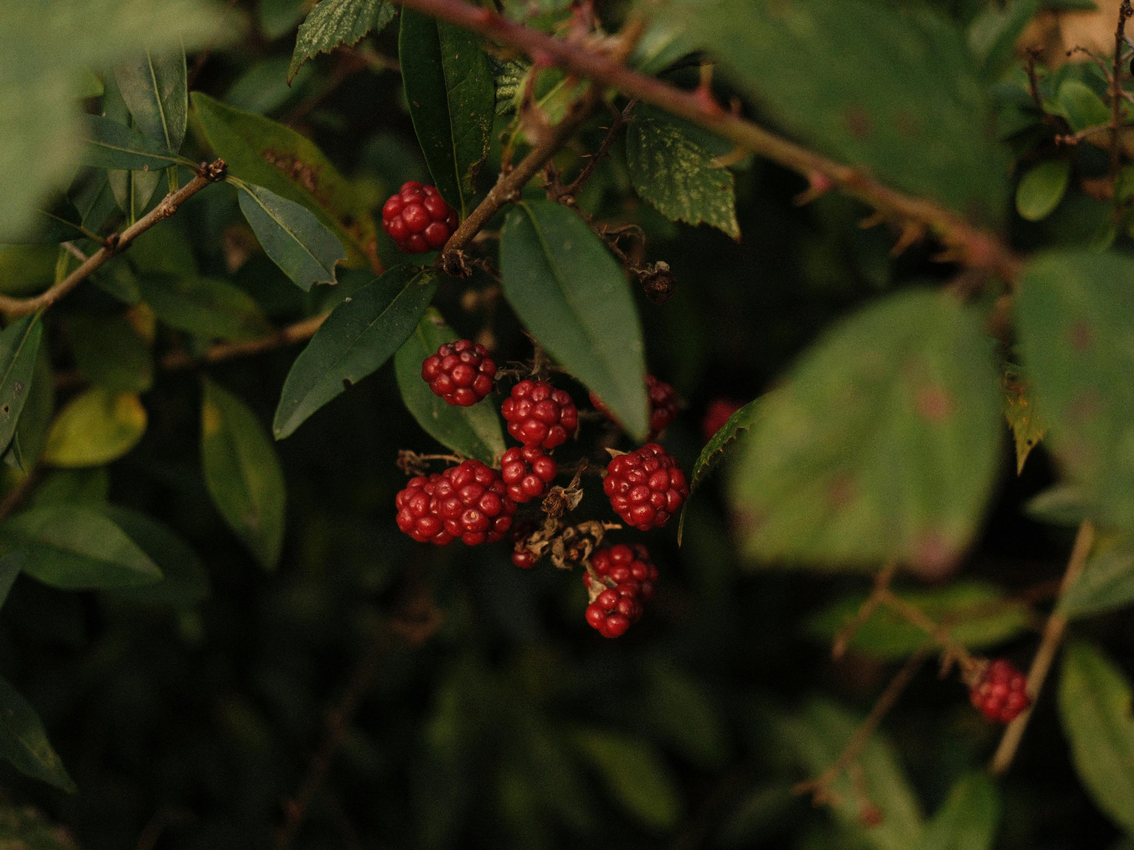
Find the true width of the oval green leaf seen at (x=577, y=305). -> 1.9 centimeters
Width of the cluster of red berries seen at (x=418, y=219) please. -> 1.5 centimeters
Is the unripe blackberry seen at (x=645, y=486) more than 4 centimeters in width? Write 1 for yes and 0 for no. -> 0
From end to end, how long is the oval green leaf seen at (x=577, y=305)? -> 4.4 centimeters
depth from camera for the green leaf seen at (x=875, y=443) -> 16.6 centimeters
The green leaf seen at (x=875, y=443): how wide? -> 4.4 centimeters
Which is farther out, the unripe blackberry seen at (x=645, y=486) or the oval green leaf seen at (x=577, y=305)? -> The unripe blackberry
